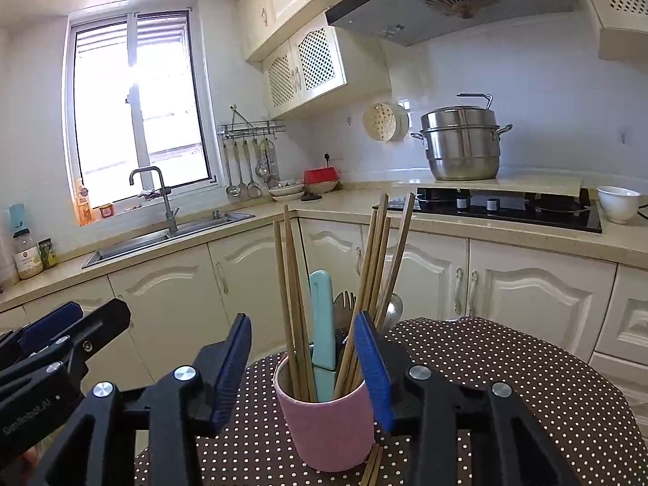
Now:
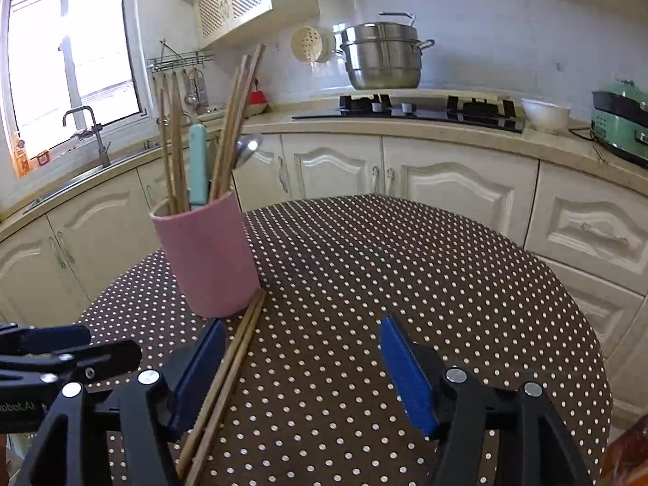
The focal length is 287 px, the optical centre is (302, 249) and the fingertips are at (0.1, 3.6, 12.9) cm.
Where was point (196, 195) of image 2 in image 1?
[323, 358]
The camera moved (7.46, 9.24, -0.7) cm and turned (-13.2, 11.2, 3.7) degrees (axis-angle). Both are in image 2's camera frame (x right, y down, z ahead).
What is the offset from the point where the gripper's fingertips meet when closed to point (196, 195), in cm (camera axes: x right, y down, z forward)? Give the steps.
Same point in image 1: (323, 358)
Lens distortion: too large to triangulate
Estimated depth: about 26.7 cm
Right of the camera: about -10.5 cm
Down from the camera: about -5.4 cm
From the fingertips = (right, down, depth) - fingertips = (-10.5, -5.4, 26.7) - (0.1, 3.6, 12.9) = (-10.6, -9.0, 13.8) cm
Between the fingers? no
